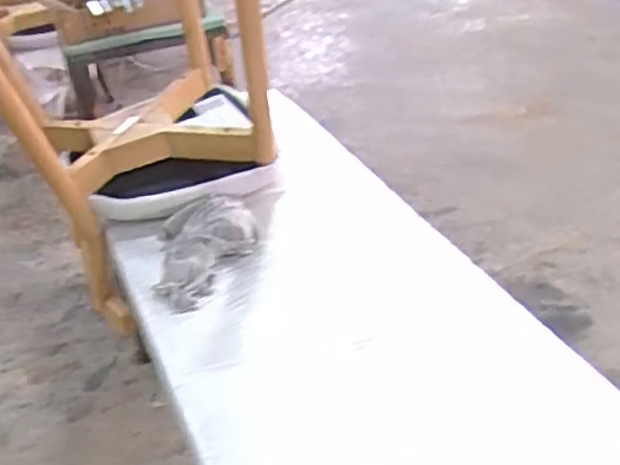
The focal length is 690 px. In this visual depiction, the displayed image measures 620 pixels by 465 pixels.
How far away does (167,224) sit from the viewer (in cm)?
121.5

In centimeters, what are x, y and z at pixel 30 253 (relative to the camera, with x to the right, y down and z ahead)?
(-93.2, 6.9, 226.8)

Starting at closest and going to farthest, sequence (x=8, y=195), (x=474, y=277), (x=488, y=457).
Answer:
(x=488, y=457) → (x=474, y=277) → (x=8, y=195)

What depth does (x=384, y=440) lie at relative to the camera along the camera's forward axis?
845mm

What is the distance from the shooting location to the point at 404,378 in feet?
3.024

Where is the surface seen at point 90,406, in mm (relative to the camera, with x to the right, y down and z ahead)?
(-578, 459, 1800)

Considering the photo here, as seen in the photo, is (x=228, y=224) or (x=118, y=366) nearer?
(x=228, y=224)

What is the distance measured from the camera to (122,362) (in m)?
1.898

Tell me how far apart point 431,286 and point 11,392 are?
134.3 cm

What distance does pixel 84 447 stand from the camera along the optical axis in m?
1.718

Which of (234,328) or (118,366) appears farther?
(118,366)

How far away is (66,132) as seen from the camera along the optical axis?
1391mm

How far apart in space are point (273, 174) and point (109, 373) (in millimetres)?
909

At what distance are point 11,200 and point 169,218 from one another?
1700 mm

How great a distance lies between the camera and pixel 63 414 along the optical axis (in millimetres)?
1809

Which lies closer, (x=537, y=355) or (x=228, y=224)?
(x=537, y=355)

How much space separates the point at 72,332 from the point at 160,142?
1000mm

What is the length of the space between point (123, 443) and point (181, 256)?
81.4cm

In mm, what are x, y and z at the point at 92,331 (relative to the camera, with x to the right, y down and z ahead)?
(-632, 287, 1989)

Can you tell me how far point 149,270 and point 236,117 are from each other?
1.525 feet

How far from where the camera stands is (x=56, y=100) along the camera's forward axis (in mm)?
2688

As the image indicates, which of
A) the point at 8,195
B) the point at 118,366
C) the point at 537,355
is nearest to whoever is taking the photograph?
the point at 537,355

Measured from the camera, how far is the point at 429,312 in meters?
1.021
